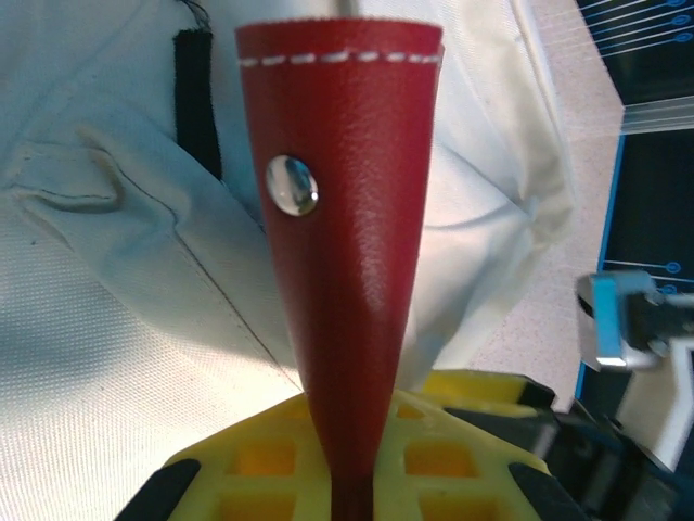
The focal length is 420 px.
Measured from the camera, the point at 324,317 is 5.3cm away.
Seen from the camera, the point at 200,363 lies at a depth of 14.0cm.
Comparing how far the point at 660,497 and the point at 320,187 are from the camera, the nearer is the point at 320,187.
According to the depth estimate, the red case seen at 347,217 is 4.9cm from the camera.
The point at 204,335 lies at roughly 13.7cm from the camera.
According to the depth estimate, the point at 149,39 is 13.4cm from the camera.
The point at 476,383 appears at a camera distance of 22.6cm.
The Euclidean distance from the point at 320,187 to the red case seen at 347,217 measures 0.5cm.
